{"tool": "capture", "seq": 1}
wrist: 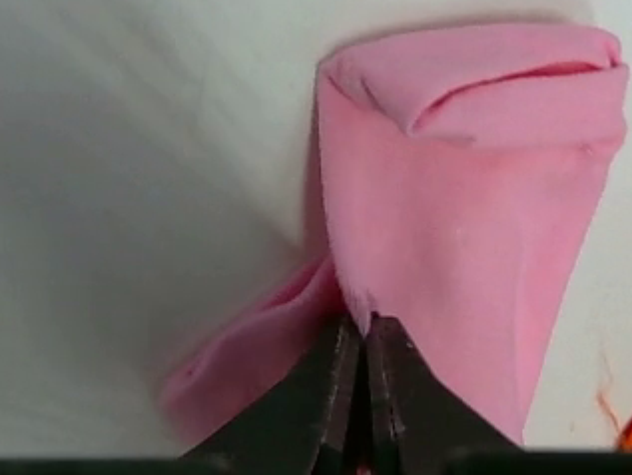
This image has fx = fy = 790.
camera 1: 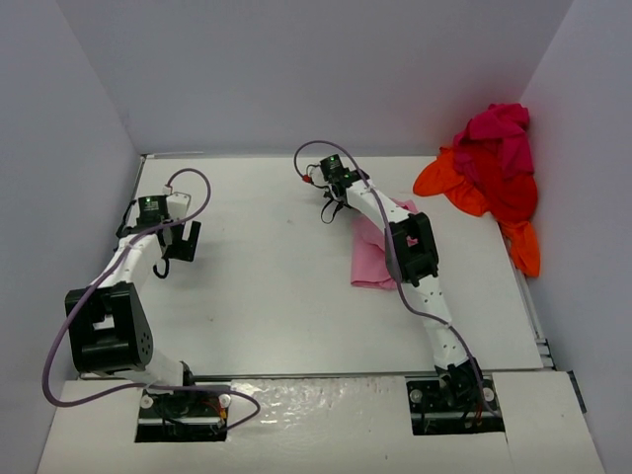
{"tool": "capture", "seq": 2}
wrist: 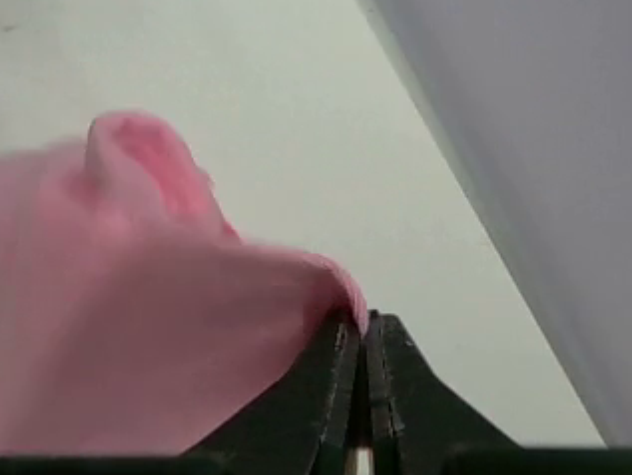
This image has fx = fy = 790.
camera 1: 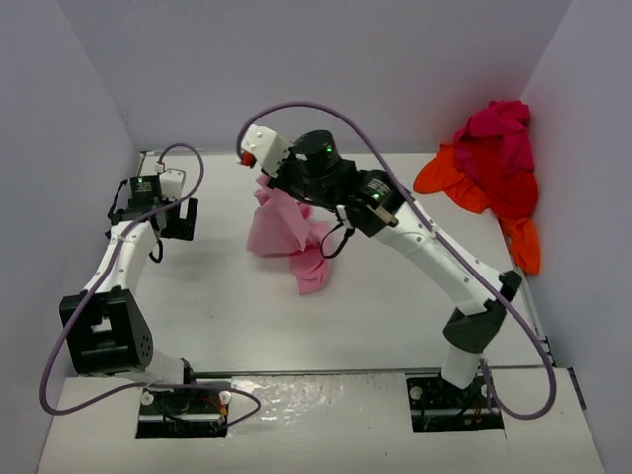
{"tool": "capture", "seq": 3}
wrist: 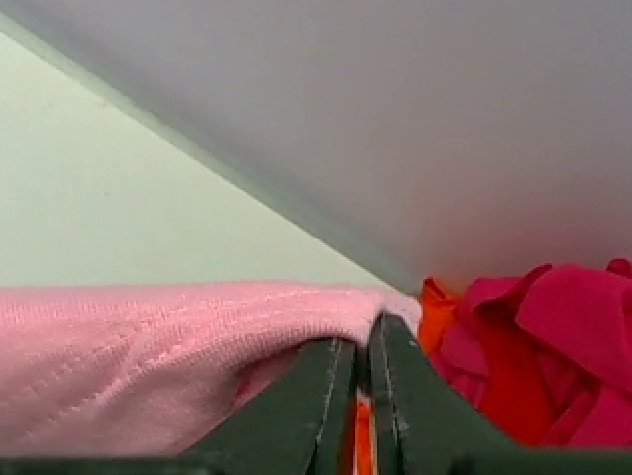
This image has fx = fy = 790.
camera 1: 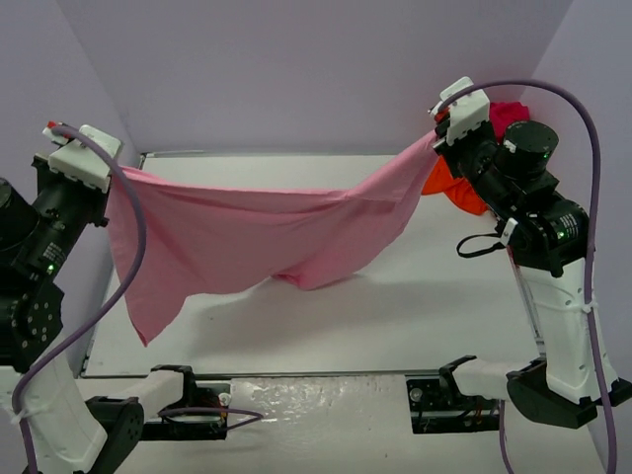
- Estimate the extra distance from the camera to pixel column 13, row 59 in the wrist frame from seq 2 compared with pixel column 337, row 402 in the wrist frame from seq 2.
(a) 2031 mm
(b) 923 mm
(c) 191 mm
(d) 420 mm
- d
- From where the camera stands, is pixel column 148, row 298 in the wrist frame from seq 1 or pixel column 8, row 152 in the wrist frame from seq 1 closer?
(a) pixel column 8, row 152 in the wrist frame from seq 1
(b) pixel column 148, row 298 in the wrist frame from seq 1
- a
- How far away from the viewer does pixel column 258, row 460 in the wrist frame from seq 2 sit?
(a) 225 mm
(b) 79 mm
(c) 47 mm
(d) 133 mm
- b
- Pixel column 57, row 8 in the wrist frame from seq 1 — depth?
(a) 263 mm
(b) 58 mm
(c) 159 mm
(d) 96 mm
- d
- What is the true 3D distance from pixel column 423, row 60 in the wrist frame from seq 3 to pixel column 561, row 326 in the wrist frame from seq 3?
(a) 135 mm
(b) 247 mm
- b
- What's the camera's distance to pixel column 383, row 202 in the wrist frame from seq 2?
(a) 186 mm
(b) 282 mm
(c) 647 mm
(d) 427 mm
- c
